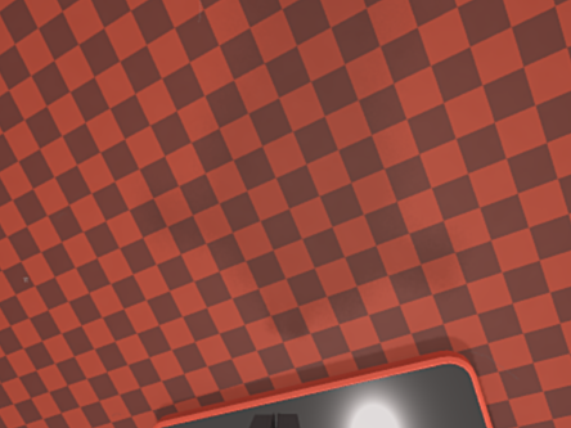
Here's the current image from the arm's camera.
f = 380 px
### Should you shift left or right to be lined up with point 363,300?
right

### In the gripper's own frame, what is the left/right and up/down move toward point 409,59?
right 4.7 cm and up 12.9 cm

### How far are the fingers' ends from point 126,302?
about 9.0 cm

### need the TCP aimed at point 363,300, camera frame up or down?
up

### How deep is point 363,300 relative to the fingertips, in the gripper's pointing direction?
about 2.6 cm

